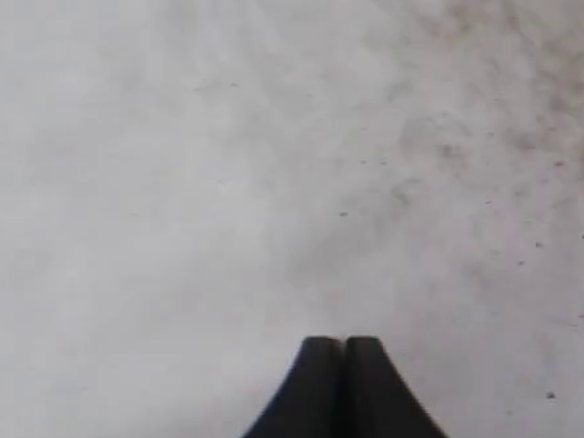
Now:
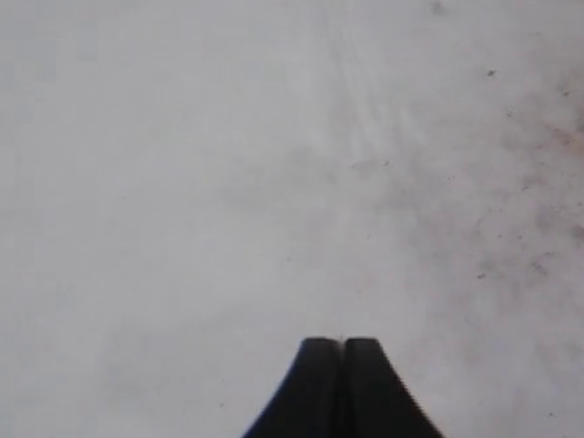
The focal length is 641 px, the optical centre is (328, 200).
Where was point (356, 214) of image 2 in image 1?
[203, 154]
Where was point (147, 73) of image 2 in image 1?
out of view
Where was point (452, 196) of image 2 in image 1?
[311, 118]
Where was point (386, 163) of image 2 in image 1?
[233, 82]
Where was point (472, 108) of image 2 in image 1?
out of view
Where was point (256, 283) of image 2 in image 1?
[97, 254]
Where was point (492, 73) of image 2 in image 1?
out of view
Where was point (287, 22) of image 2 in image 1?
out of view
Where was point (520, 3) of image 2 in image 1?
out of view
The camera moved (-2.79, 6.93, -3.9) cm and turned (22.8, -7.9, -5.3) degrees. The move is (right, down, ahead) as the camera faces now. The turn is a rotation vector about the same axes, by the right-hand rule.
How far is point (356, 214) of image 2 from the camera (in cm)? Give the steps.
Match in image 1: (203, 154)
Lens distortion: small
Without the rotation = (203, 154) rotated by (-22.8, 7.9, 5.3) degrees = (283, 408)
Parallax in y = 408 - 214 = 194 px
Pixels from centre = 408 - 200 = 208 px
Depth = (focal length * move down - pixels from centre * move ahead) / parallax = (641 * 6.93 - 208 * (-3.9)) / 194 = (4442.13 - (-811.2)) / 194 = 5253.33 / 194 = 27.1 cm
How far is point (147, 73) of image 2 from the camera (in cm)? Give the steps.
Match in image 1: out of view, so can't triangulate
Depth ~ 32.0 cm
